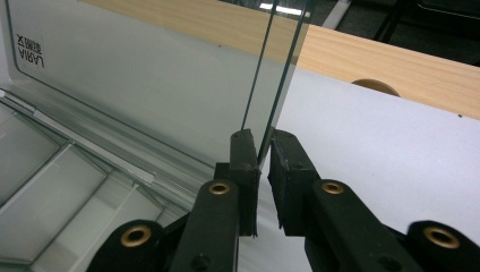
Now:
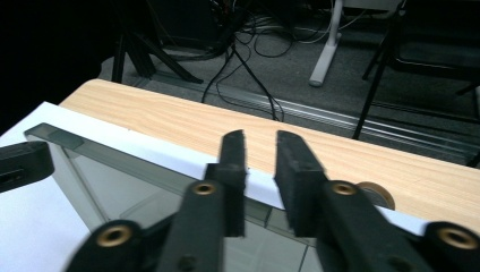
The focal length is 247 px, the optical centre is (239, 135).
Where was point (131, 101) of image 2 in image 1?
out of view
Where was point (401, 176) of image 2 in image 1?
[415, 77]
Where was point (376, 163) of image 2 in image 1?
[385, 62]
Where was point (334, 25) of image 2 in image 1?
out of view
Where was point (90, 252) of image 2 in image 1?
on the gripper
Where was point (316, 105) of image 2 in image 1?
hidden
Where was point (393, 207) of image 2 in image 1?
hidden
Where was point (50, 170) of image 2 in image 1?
moved
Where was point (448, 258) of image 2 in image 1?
on the gripper
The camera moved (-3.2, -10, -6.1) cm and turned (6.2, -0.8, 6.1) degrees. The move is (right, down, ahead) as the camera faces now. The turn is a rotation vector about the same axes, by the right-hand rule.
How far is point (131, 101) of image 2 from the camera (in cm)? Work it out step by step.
In image 1: out of view, so can't triangulate
Depth: about 44.9 cm
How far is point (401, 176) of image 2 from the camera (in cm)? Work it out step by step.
In image 1: (415, 77)
Lens distortion: small
With the camera's turn undone = (415, 77) rotated by (-6.2, 0.8, -6.1) degrees = (410, 86)
Disparity in y = 86 - 176 = -90 px
Pixels from centre = 86 - 135 = -49 px
Depth = (focal length * move down - pixels from centre * move ahead) / disparity = (247 * (-10) - (-49) * (-6.1)) / (-90) = (-2470 - 298.9) / (-90) = -2768.9 / (-90) = 30.8 cm
